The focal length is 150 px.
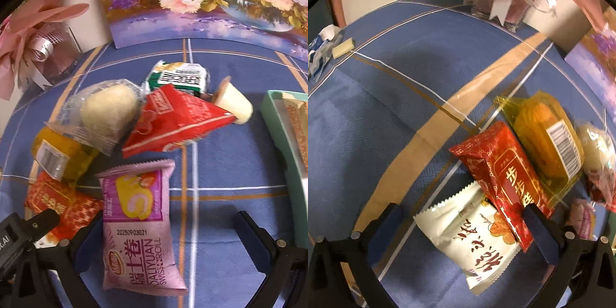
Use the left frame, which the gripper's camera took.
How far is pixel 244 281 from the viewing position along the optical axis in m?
0.072

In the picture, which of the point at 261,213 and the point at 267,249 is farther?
the point at 261,213

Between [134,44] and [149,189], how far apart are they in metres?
0.314

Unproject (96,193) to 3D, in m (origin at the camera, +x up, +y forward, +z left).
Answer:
(-0.037, 0.137, 0.058)

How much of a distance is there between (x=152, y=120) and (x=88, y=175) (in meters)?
0.097

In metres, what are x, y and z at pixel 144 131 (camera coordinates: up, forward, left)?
(0.014, 0.093, 0.006)

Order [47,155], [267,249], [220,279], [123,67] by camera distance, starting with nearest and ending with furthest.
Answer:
[267,249] → [220,279] → [47,155] → [123,67]

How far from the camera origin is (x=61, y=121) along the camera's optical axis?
0.366 feet

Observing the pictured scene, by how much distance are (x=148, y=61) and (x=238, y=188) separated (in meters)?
0.226

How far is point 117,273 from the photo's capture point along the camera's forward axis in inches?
3.00

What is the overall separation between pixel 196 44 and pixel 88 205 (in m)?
0.304

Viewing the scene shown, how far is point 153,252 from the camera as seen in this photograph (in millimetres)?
80

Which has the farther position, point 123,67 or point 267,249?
point 123,67

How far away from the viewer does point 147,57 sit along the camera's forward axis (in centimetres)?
22.0

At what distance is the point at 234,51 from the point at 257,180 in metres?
0.229

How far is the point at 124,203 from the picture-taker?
0.096 m

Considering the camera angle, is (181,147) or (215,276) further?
(181,147)

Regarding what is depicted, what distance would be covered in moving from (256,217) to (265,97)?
117 millimetres

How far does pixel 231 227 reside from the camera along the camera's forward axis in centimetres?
9.7

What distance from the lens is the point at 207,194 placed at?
0.113 meters

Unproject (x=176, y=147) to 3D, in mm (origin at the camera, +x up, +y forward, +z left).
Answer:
(5, 119, -18)

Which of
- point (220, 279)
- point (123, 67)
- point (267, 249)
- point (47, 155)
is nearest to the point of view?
point (267, 249)

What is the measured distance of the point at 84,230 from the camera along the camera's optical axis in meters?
0.079
